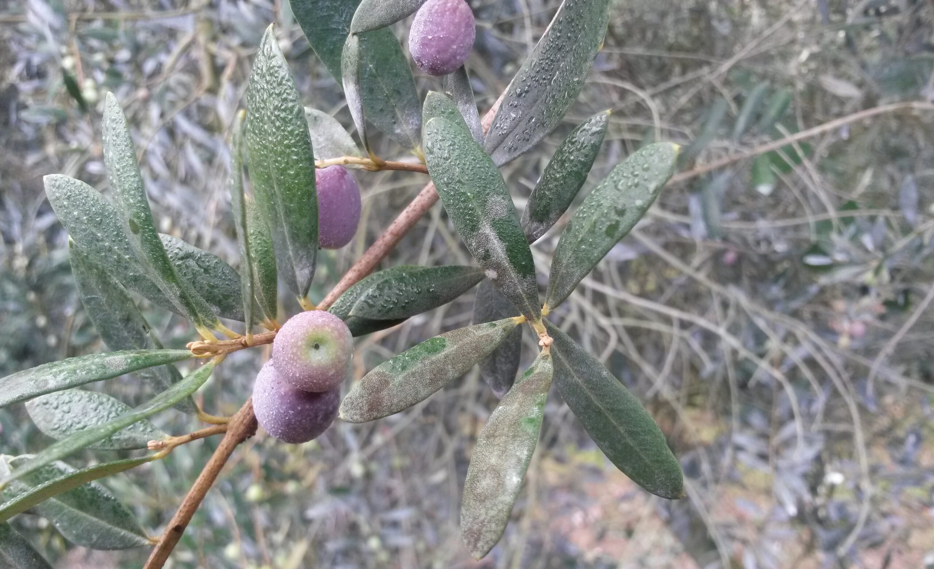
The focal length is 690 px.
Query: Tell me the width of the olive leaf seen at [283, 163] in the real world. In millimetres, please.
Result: 12
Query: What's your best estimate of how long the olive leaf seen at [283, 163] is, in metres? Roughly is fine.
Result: 0.05
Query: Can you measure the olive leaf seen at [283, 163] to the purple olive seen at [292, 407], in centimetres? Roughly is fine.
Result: 5
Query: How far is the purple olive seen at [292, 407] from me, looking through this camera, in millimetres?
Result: 148
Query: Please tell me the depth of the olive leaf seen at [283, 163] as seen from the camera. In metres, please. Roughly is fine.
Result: 0.13
